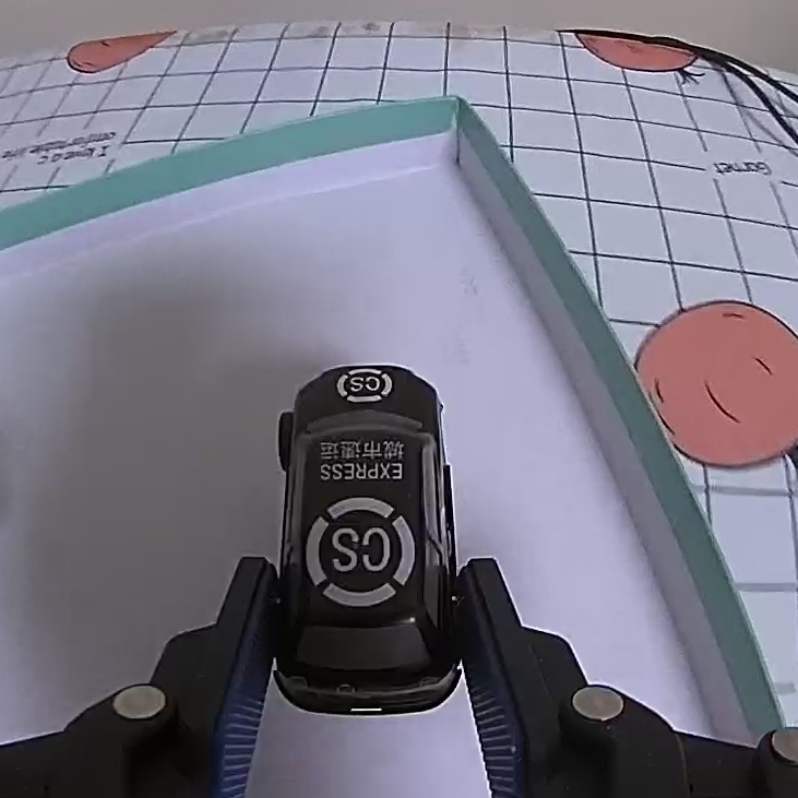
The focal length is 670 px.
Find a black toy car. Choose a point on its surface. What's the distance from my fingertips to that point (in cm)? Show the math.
Where the fingertips would meet: pixel (363, 585), depth ≈ 12.9 cm
Black toy car: pixel (368, 545), depth ≈ 10.6 cm
Ahead = object depth - fingertip depth = 10.6 - 12.9 = -2.3 cm
Right of the fingertips ≈ 0.1 cm
Down from the fingertips ≈ -1.3 cm
Straight-line distance = √(ahead² + right² + down²) = √((-2.3)² + 0.1² + (-1.3)²) = 2.6 cm
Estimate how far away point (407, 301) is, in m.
0.21
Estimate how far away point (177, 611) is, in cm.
16.7
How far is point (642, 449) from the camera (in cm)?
15.9
